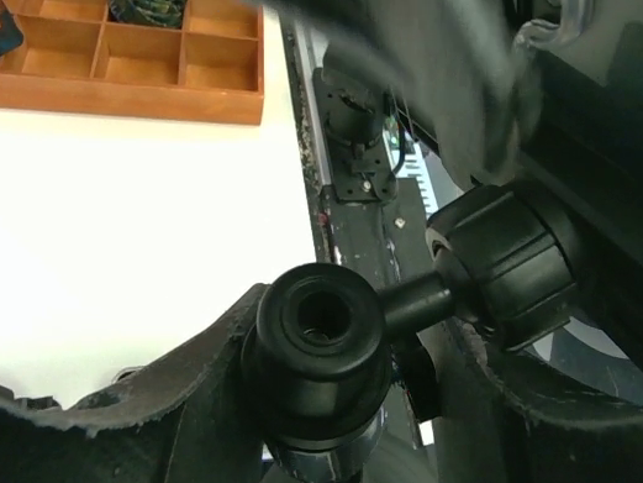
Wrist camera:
sensor-to-surface at x=261, y=45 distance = 61.7 centimetres
more remote of the surface at x=186, y=120 and the ball joint at x=504, y=258 = The surface at x=186, y=120
the surface at x=232, y=174 to the surface at x=51, y=174 straight line = 17.4 centimetres
